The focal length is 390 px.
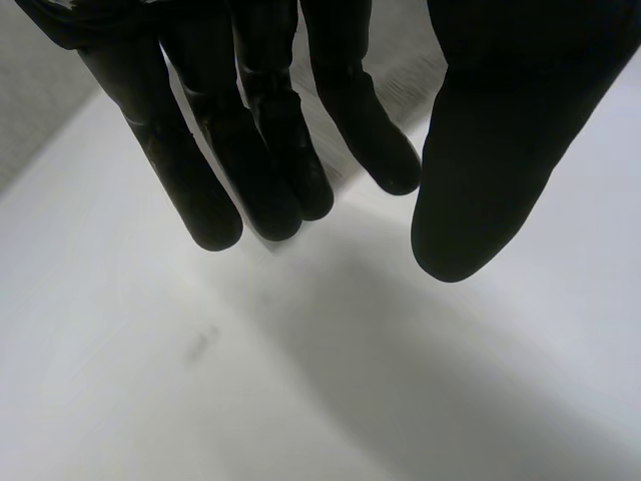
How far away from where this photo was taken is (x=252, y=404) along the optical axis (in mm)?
203

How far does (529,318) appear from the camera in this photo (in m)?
0.17

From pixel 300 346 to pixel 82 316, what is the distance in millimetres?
212

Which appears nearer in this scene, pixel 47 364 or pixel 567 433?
pixel 567 433

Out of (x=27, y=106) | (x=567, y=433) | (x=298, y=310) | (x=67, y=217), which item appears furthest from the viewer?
(x=27, y=106)

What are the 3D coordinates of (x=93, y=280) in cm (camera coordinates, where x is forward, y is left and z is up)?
(33.7, 19.6, -3.1)

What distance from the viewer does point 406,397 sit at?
171mm

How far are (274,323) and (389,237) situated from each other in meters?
0.08

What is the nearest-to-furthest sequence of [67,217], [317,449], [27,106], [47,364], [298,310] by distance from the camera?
[317,449]
[298,310]
[47,364]
[67,217]
[27,106]

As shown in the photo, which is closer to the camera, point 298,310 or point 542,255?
point 542,255

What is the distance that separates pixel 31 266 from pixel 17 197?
8.66 inches

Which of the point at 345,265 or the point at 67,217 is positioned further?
the point at 67,217

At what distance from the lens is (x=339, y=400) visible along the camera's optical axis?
7.23 inches

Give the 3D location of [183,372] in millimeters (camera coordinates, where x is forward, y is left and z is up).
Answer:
(235, 83, -77)

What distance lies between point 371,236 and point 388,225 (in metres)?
0.01

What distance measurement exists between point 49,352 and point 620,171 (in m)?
0.40

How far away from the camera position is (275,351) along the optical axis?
0.701 ft

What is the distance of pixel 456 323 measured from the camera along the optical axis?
0.18 metres

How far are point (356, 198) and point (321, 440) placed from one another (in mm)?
136

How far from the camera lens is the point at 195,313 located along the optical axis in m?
0.26

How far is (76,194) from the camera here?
0.46 meters

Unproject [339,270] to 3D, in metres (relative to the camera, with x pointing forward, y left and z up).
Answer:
(0.223, -0.010, -0.015)

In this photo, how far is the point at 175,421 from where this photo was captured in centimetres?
21.9
